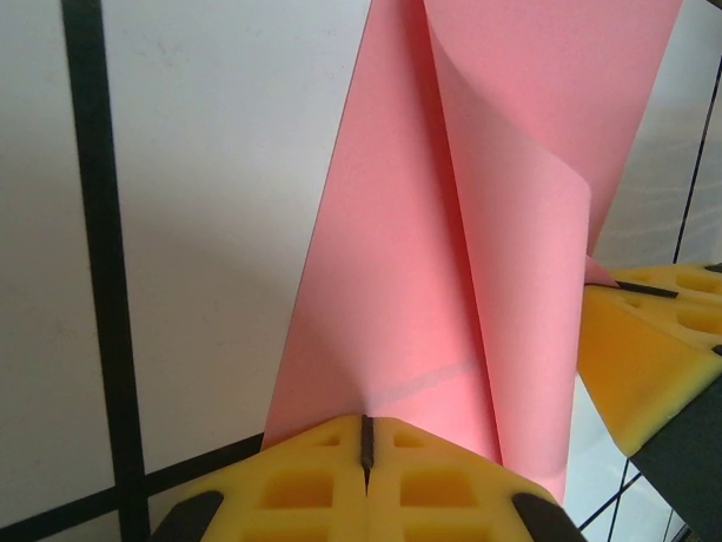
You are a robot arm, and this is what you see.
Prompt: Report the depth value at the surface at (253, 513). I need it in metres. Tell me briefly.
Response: 0.060 metres.

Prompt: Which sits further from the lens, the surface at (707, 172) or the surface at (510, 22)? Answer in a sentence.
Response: The farther one is the surface at (707, 172).

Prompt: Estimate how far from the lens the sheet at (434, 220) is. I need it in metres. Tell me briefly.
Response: 0.092 metres, roughly.

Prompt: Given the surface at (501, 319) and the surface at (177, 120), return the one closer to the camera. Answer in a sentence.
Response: It's the surface at (177, 120).

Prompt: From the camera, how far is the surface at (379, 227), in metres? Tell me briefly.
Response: Looks like 0.085 metres.

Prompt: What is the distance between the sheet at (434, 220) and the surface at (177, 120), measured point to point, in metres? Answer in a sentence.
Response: I get 0.051 metres.

